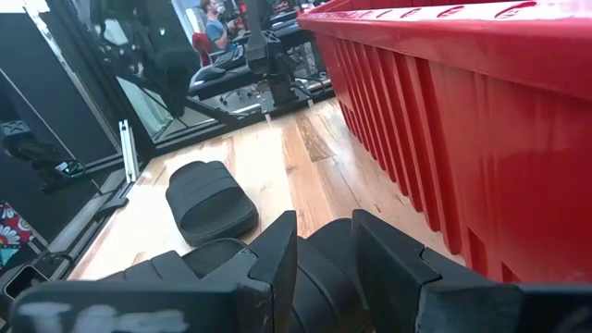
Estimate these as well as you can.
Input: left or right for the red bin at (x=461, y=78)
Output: Right
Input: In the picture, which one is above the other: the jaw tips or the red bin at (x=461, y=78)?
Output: The red bin at (x=461, y=78)
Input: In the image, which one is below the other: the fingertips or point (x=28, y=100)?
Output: The fingertips
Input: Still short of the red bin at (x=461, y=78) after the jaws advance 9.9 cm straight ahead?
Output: No
